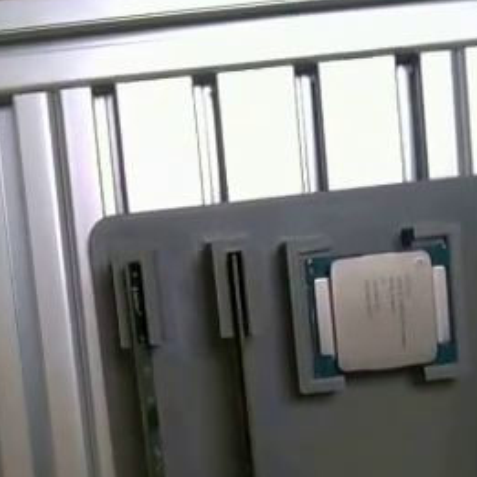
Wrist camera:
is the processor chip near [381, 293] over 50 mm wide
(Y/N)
N

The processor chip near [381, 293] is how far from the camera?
26.4 cm

